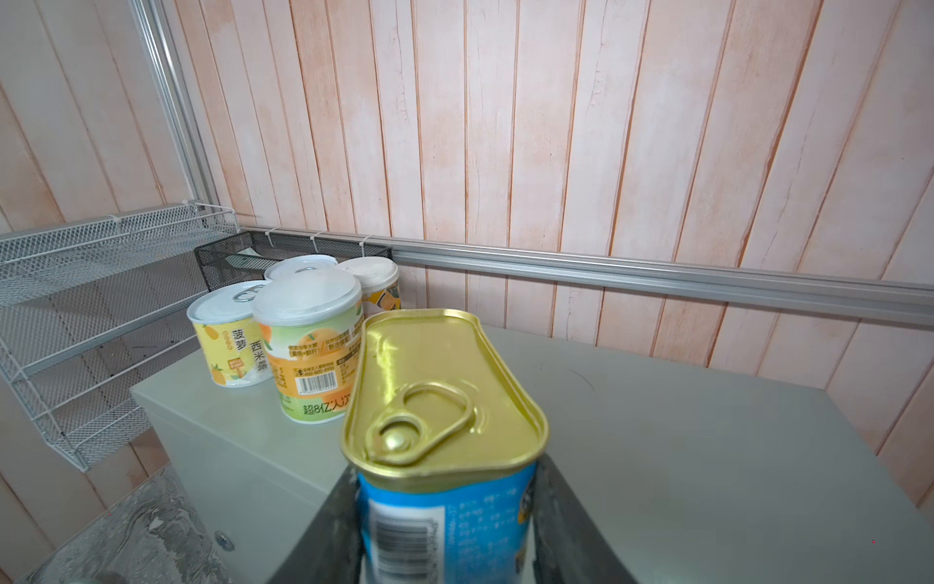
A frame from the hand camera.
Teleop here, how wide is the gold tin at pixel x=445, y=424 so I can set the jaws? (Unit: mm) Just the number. 51
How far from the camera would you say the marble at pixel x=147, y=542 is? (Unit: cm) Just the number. 51.3
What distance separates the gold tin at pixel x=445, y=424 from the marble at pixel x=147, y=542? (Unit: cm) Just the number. 72.2
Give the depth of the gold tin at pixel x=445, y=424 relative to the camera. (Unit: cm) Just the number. 8.4
